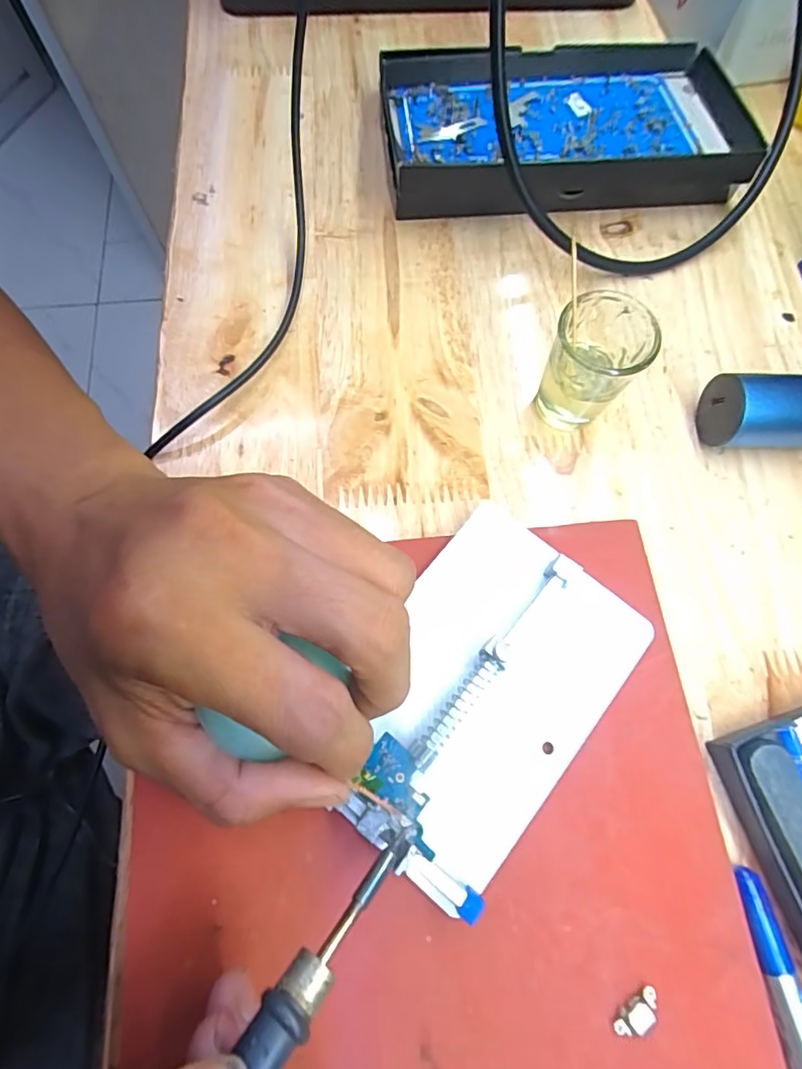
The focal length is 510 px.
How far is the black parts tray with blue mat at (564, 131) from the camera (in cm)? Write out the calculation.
Opposite edges: (383, 136), (752, 117)
True size ≈ 18.8 cm
Size in pixels = √((752 − 383)² + (136 − 117)²) = 369 px
Depth = focal length × true size / size in pixels = 510 × 18.8 / 369 = 26.0 cm
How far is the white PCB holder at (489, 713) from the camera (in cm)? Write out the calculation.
Opposite edges: (593, 577), (397, 874)
True size ≈ 12.4 cm
Size in pixels = √((593 − 397)² + (874 − 577)²) = 356 px
Depth = focal length × true size / size in pixels = 510 × 12.4 / 356 = 17.8 cm
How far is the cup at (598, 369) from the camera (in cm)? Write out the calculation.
Opposite edges: (537, 414), (649, 308)
True size ≈ 6.2 cm
Size in pixels = √((649 − 537)² + (414 − 308)²) = 154 px
Depth = focal length × true size / size in pixels = 510 × 6.2 / 154 = 20.5 cm
